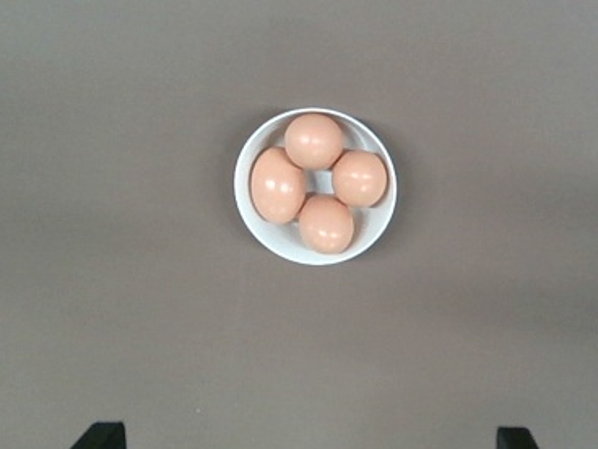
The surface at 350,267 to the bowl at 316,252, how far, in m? 0.054 metres
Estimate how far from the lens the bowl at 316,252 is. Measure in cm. 48.7 centimetres
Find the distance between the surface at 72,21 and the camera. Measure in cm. 49.2 centimetres
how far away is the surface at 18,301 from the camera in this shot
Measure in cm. 58.3 centimetres
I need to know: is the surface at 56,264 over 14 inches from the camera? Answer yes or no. Yes
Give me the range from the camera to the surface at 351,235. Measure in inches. 18.7 inches
